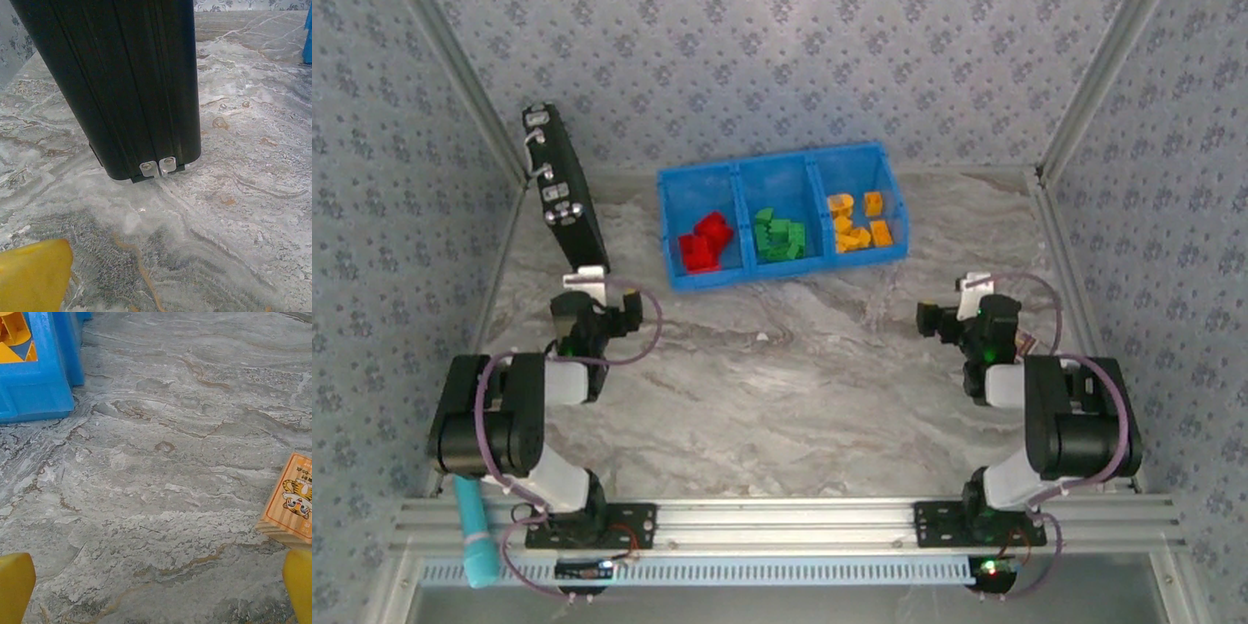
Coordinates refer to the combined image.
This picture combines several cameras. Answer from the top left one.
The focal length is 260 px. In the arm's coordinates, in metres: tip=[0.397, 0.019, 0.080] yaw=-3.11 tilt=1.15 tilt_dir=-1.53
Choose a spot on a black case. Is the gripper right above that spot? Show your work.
Black case: pixel (125, 84)
Going straight down, the gripper lands at: (201, 292)
Error right in the image ~ -0.030 m
Error up in the image ~ 0.063 m
Image right, in the arm's axes = (cos(yaw), sin(yaw)) = (cos(-3.11), sin(-3.11)) = (-1.000, -0.032)
Image up, in the arm's axes = (-sin(yaw), cos(yaw)) = (0.032, -1.000)
Move = error right * image right + error up * image up = -0.030 * (-1.000, -0.032) + 0.063 * (0.032, -1.000) = (0.032, -0.062) m
New position = tip + move = (0.397, 0.019) + (0.032, -0.062) = (0.429, -0.043) m
Length of the move = sqrt(0.032**2 + (-0.062)**2) = 0.070 m
Lined up (within 0.02 m)? 0.070 >= 0.02, so no
